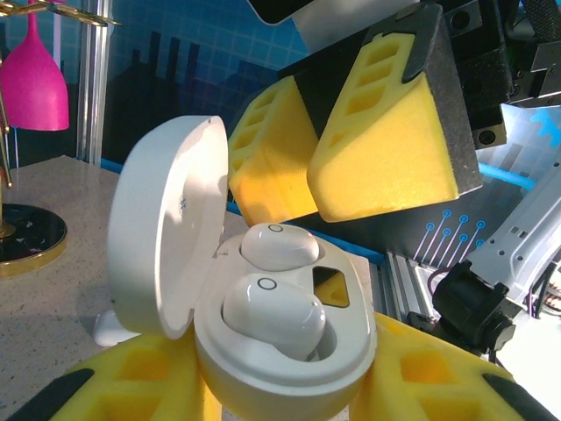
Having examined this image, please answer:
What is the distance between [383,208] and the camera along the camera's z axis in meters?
0.09

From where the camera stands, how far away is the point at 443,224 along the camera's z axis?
714 millimetres

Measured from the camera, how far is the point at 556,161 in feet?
1.29

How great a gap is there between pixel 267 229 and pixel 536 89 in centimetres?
20.8

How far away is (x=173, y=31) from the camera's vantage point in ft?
2.25

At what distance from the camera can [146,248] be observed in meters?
0.06

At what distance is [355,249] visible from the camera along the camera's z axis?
757 millimetres

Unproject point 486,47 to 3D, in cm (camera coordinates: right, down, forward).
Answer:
(7.5, -5.9, 12.3)

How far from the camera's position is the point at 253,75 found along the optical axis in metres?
0.69

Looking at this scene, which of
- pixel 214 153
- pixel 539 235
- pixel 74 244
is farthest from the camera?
pixel 74 244

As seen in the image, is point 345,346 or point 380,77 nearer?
point 345,346

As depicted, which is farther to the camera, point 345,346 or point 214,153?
point 214,153

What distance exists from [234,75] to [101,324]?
1.729 ft

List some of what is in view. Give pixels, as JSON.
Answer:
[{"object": "open case", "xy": [162, 237]}]

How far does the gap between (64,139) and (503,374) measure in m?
0.88

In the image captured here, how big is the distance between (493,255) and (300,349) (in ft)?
1.37

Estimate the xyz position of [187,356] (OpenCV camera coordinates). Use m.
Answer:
(-0.018, 0.029, 0.066)

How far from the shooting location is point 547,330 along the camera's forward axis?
25.44 inches
